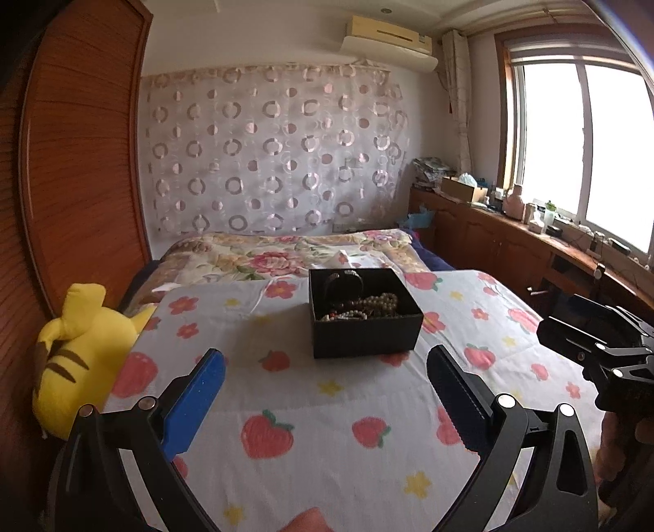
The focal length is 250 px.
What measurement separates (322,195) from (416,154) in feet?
3.242

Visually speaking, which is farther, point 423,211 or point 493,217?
point 423,211

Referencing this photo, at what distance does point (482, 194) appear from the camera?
5.127 feet

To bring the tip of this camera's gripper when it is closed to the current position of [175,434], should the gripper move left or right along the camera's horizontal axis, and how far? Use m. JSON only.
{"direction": "left", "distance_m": 0.049}

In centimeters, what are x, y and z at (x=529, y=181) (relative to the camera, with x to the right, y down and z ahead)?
(161.4, -77.6, 140.7)

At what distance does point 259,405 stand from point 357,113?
7.212 feet

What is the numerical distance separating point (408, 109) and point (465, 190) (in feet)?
3.186

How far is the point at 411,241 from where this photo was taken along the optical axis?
1.405 metres

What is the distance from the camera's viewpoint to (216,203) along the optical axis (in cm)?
188.6

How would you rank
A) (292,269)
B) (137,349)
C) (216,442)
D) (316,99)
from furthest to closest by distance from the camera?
(316,99), (292,269), (137,349), (216,442)

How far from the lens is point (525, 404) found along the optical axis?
20.0cm

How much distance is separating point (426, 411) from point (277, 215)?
203.6 centimetres

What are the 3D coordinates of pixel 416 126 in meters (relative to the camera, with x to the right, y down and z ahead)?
(0.839, -1.413, 1.931)

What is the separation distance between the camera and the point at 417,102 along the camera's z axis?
1815 millimetres

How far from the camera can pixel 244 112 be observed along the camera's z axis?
1.598 meters

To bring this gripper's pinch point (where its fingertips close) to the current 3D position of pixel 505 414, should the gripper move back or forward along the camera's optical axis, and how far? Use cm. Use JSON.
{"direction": "back", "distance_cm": 7.7}

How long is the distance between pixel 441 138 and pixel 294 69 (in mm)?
1518

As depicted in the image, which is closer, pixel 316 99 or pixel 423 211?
pixel 316 99

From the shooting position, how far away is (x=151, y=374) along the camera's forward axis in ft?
0.770

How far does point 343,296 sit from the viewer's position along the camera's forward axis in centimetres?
38.2

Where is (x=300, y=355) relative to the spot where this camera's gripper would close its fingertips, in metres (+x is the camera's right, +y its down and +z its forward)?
(-0.031, 0.057, 0.161)

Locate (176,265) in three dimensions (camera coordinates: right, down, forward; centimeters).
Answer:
(-68.8, -5.8, 100.5)

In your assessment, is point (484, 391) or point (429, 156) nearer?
point (484, 391)

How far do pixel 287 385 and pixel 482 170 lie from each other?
228.8 cm

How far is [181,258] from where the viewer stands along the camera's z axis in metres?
1.080

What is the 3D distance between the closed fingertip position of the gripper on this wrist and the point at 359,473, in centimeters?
13.5

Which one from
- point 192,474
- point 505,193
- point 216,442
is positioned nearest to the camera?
point 192,474
